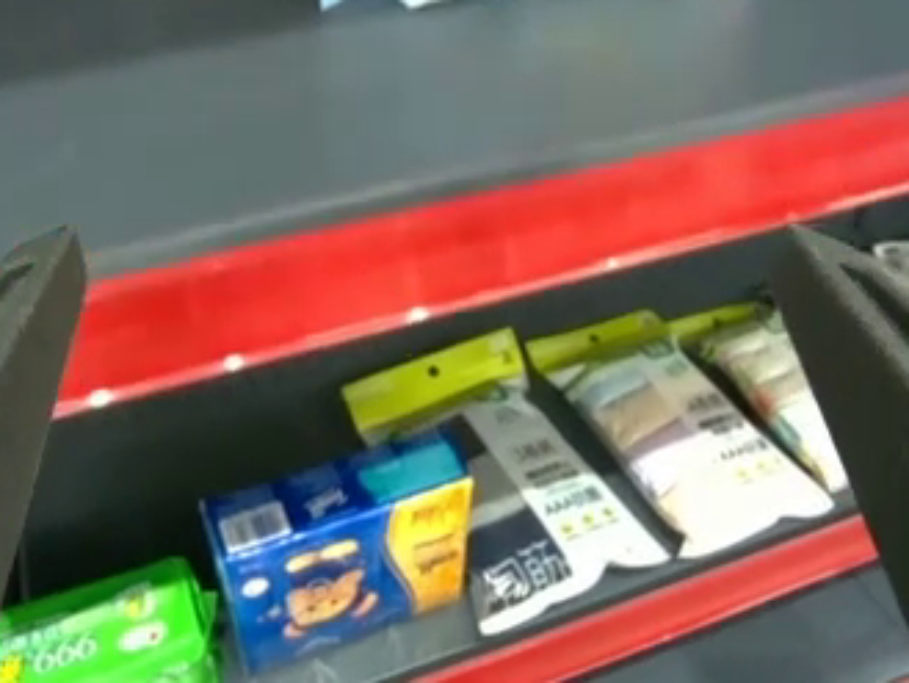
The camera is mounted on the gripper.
[INFO] the blue box @ (x=332, y=540) width (cm): 15.9
[INFO] range to the blue box @ (x=332, y=540) (cm): 53.9
[INFO] the green pack @ (x=100, y=670) z-depth (cm): 51.9
